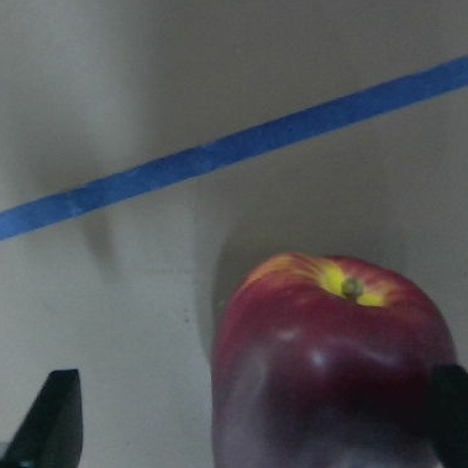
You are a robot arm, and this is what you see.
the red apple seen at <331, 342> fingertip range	2.8 centimetres
